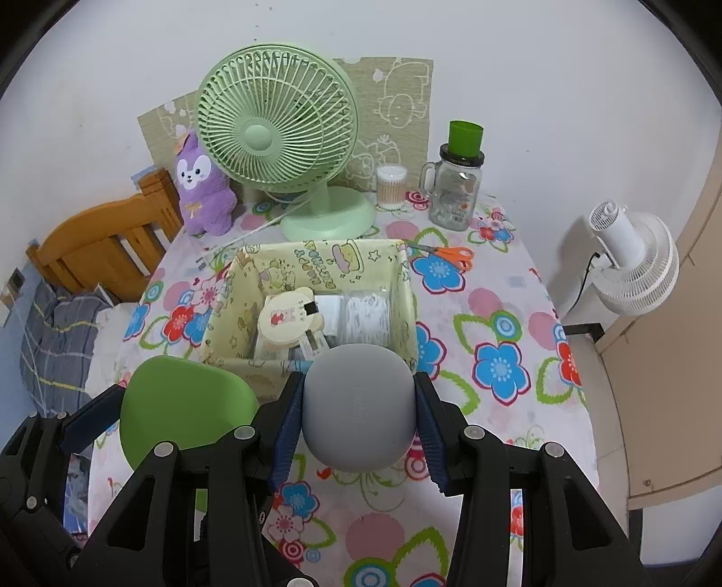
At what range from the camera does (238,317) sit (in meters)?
0.289

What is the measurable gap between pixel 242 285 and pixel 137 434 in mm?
226

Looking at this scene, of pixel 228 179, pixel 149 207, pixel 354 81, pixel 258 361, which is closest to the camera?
pixel 258 361

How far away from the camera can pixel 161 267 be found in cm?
45.2

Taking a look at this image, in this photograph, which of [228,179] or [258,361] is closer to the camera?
[258,361]

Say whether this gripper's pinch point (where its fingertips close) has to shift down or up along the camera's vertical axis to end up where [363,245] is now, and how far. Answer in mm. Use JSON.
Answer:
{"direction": "up", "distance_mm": 107}

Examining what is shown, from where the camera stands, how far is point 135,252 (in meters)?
0.603

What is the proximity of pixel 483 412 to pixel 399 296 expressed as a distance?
16.1cm

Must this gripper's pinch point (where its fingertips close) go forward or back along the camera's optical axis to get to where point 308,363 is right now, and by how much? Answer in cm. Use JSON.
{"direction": "forward", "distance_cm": 8.6}

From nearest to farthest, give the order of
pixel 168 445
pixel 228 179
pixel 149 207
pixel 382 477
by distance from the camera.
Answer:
pixel 168 445 → pixel 382 477 → pixel 228 179 → pixel 149 207

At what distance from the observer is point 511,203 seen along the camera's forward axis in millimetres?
554

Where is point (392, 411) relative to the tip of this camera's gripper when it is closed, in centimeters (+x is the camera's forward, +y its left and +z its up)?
(-2.8, -1.2, -0.2)

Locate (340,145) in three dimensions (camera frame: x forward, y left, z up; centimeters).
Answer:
(28.3, 2.2, 19.0)

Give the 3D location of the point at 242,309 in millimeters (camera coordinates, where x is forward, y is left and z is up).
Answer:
(302, 134, -1)

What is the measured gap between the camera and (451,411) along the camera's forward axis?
3.45 inches

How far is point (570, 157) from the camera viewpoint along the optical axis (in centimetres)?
42.5

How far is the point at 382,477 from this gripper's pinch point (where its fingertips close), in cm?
17.5

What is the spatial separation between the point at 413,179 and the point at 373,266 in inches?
12.17

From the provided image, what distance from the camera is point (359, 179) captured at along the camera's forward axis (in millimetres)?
528

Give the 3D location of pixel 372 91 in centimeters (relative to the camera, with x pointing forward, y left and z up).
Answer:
(37.7, -2.4, 37.9)

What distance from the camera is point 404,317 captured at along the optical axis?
0.793 ft

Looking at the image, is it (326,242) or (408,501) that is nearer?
(408,501)

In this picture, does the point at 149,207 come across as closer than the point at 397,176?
No

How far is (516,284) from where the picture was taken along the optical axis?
37.6 cm

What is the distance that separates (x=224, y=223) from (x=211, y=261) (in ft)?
0.287

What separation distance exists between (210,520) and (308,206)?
49.1cm

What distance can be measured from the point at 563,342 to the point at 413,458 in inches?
10.31
